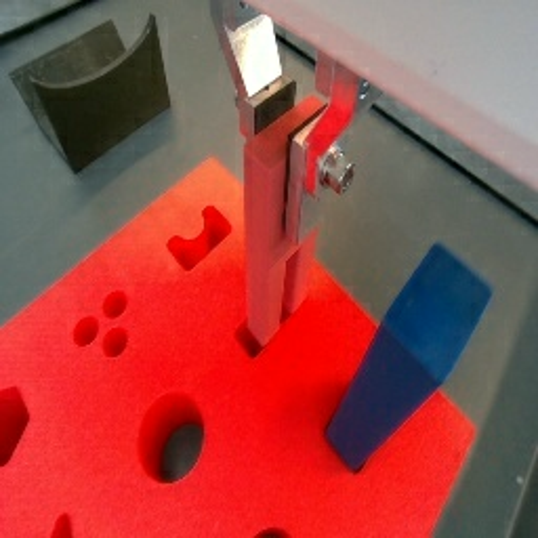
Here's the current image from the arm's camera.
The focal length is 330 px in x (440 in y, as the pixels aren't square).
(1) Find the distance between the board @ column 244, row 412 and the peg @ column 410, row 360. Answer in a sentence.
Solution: The real-world distance between the board @ column 244, row 412 and the peg @ column 410, row 360 is approximately 10.9cm.
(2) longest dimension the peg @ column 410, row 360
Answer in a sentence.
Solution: The maximum extent of the peg @ column 410, row 360 is roughly 10.0cm.
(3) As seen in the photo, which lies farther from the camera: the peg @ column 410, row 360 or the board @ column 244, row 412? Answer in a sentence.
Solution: In this photo, of the peg @ column 410, row 360 and the board @ column 244, row 412, the more distant one is the board.
